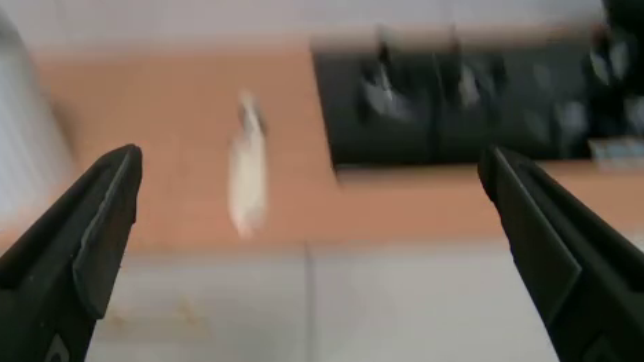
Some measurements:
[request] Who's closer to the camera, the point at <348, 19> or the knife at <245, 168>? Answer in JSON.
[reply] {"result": "knife at <245, 168>"}
